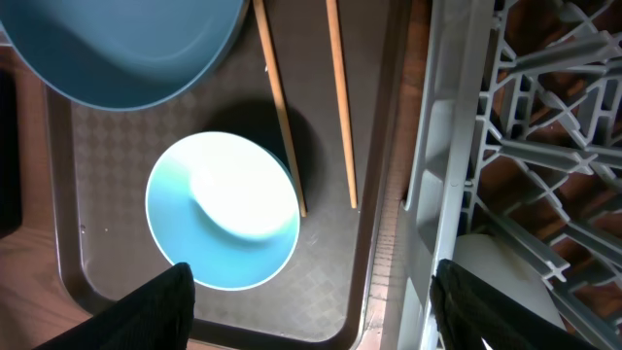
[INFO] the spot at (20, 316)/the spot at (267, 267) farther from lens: spot at (20, 316)
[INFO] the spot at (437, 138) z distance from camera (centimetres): 16.9
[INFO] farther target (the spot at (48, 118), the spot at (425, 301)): spot at (48, 118)
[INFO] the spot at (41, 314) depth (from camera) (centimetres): 34.2
